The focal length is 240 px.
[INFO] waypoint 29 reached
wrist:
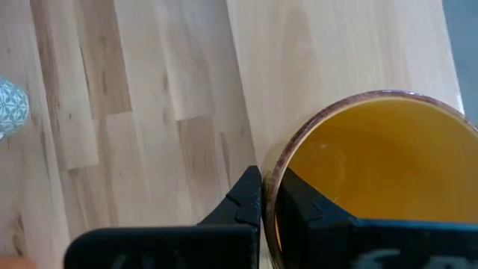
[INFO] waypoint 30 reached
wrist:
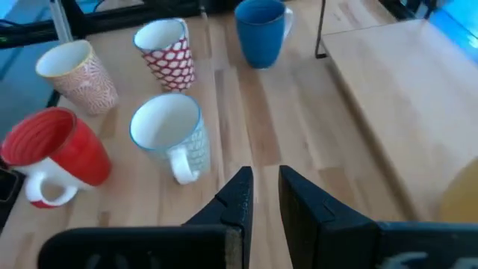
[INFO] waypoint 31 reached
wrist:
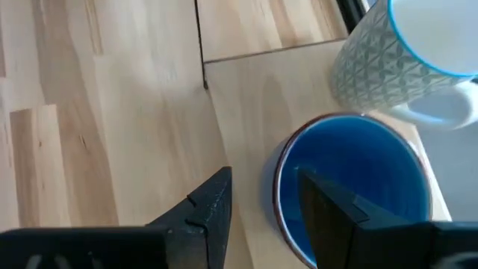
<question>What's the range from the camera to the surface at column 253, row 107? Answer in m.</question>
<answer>Roughly 0.24 m from the viewpoint.</answer>
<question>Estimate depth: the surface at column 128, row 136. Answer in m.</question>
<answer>0.26 m.</answer>
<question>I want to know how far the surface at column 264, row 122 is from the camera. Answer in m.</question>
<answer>I'd say 0.23 m.</answer>
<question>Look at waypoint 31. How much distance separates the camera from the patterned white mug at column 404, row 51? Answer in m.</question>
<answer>It's 0.15 m away.</answer>
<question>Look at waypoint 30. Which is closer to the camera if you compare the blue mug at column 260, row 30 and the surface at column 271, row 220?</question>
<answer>The surface at column 271, row 220 is nearer the lens.</answer>
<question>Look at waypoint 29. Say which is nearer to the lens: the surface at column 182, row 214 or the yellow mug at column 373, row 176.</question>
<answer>I'd say the yellow mug at column 373, row 176.</answer>
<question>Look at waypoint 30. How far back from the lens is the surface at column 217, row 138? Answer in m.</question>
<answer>That's 0.39 m.</answer>
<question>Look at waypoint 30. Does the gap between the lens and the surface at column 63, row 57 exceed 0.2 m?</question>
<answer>Yes</answer>
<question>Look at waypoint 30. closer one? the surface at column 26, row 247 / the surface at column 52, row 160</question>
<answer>The surface at column 52, row 160 is closer to the camera.</answer>
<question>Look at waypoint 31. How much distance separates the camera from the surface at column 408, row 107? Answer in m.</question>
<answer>The camera is 0.20 m from the surface at column 408, row 107.</answer>
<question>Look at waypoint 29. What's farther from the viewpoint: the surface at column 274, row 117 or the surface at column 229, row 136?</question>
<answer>The surface at column 229, row 136, I'd say.</answer>
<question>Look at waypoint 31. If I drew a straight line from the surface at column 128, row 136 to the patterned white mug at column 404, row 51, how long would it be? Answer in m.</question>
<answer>0.25 m or so.</answer>
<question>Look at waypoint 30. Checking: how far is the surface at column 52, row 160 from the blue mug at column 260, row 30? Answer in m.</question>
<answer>That's roughly 0.34 m.</answer>
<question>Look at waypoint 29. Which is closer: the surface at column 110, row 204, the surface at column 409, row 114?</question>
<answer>The surface at column 409, row 114, by the look of it.</answer>
